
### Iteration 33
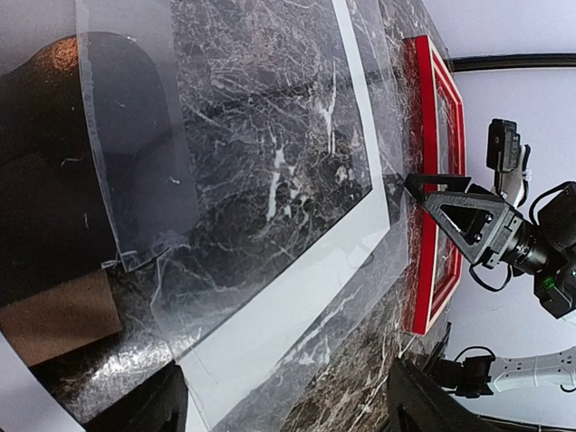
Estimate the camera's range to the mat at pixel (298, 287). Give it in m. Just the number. 0.184
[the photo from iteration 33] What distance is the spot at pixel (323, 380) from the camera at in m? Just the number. 0.218
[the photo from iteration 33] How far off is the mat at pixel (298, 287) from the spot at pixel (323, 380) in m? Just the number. 0.094

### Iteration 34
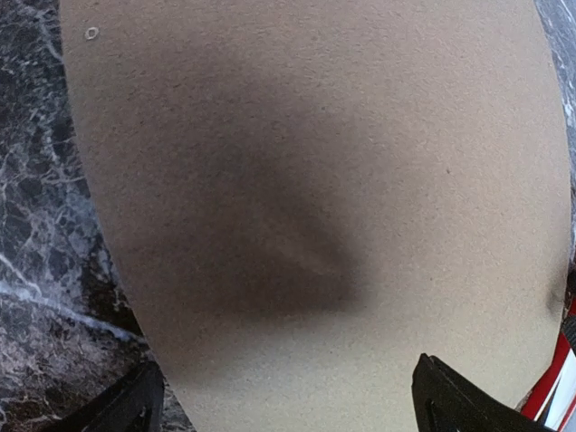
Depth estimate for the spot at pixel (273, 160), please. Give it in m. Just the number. 0.100
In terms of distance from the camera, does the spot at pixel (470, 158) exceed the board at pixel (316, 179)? yes
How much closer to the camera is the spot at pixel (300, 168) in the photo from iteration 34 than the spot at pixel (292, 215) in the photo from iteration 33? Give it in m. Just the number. 0.071

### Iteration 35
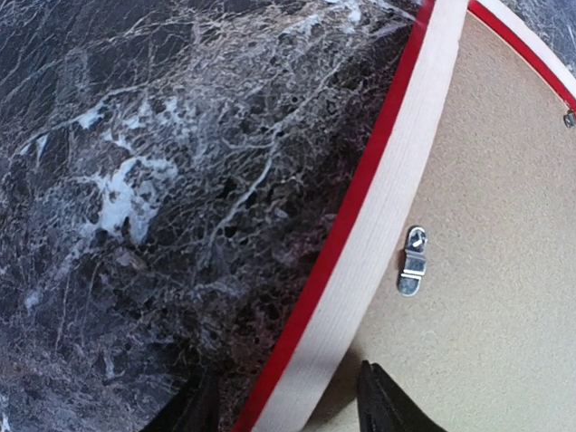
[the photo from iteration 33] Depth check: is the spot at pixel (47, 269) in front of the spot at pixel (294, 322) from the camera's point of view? yes
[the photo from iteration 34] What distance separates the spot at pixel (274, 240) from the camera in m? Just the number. 0.104
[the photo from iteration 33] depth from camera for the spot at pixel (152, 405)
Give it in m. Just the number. 0.065
